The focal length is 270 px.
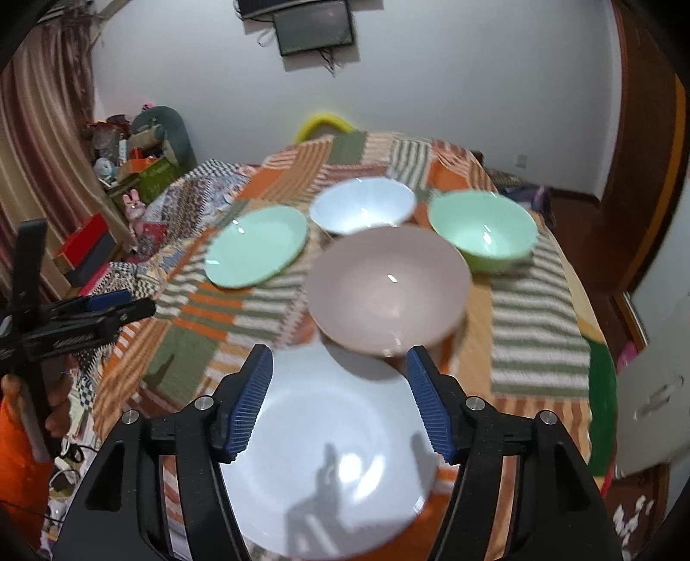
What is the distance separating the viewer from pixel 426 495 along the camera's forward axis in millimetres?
133

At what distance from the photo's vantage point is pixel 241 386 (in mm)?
84

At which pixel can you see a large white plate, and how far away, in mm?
(332,466), 163 mm

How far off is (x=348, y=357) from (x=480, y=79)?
139.0 cm

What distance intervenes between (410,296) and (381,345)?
0.071m

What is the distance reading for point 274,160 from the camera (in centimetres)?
70.4

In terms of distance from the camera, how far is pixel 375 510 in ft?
0.439

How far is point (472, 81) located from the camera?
2.817ft

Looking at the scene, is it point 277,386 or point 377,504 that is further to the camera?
point 277,386

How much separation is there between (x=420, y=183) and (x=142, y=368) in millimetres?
534

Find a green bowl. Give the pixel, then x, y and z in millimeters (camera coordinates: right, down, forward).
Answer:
[483,231], at (183, -70, 294)

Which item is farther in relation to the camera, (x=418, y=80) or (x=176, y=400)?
(x=418, y=80)

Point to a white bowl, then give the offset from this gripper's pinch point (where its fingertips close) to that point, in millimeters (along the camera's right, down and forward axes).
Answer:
(362,207), offset (34, -146, 226)

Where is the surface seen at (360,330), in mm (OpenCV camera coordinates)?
(20, 36, 228)

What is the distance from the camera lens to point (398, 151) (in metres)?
0.571

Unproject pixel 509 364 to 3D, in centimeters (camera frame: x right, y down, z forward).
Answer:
(14.5, 6.5, 18.4)

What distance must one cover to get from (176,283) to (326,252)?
27.6cm

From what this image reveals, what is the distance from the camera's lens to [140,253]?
0.718m

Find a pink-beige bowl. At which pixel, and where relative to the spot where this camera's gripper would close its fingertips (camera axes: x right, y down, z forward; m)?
[388,289], offset (0.049, -0.035, 0.129)

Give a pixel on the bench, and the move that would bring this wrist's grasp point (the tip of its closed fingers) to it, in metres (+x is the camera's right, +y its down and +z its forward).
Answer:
(539, 302), offset (0.202, -0.021, 0.083)

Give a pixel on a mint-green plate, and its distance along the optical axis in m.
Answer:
(257, 246), 0.378 m

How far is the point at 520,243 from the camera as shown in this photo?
0.251 metres

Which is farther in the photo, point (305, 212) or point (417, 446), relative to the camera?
point (305, 212)
